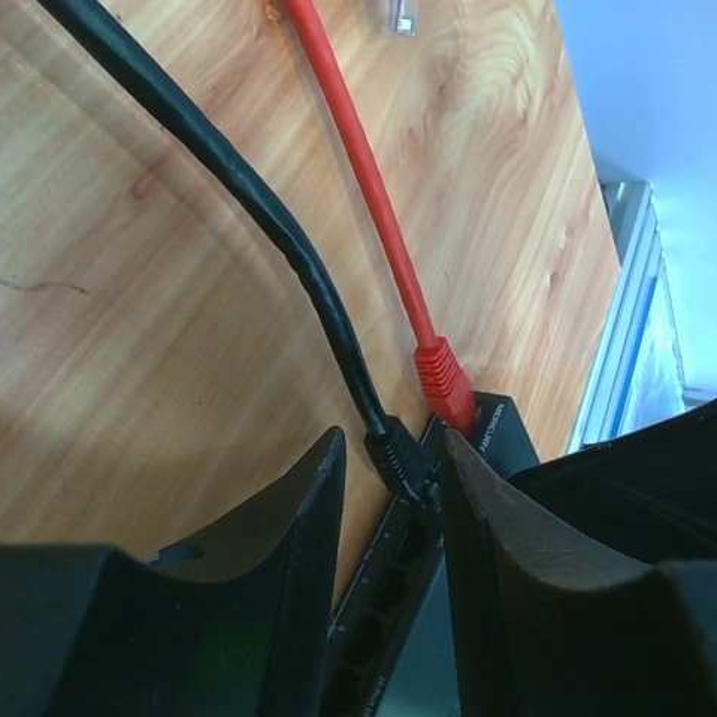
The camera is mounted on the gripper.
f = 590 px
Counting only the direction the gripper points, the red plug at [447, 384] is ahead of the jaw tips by 1 inch.
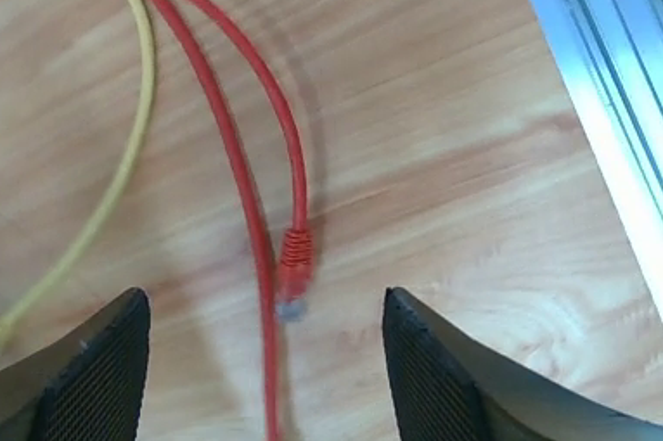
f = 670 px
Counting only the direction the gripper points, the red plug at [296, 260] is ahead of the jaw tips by 3 inches.
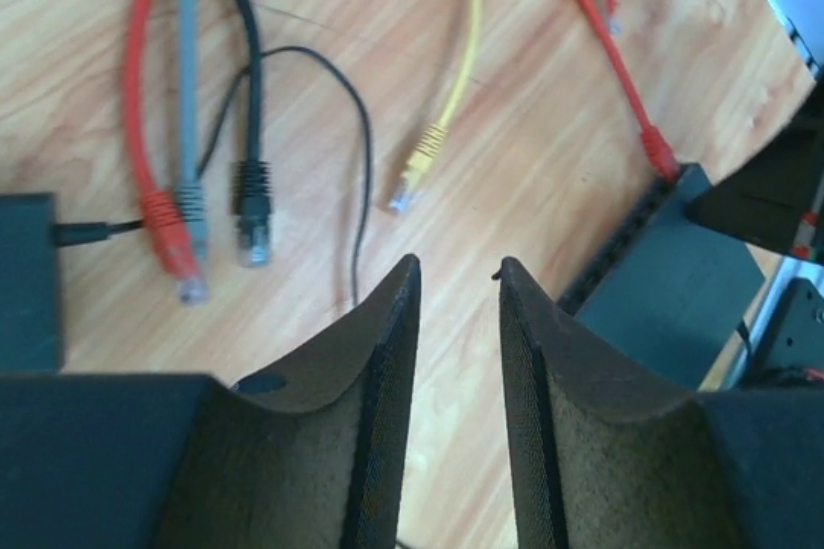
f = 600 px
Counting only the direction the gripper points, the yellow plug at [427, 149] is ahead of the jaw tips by 5 inches.
